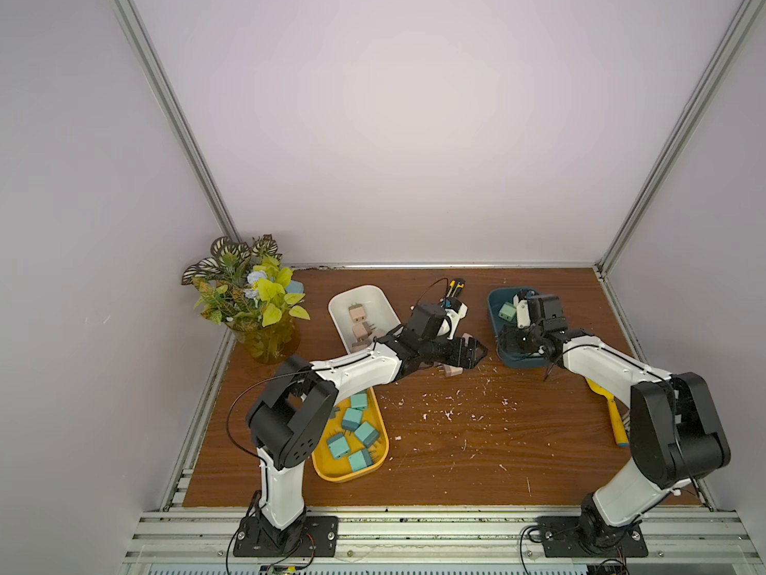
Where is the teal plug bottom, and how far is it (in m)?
(367, 434), 0.856 m
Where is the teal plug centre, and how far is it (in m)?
(352, 418), 0.887 m
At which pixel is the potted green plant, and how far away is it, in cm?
(248, 288), 84.8 cm
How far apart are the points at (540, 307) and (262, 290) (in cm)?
59.3
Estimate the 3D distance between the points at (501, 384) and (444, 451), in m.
0.23
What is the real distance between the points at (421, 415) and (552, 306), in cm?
40.9
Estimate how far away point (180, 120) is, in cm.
87.2
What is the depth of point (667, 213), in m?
0.98
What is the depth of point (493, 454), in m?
0.85
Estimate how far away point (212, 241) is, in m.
0.91
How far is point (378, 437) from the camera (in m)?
0.87
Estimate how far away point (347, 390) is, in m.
0.56
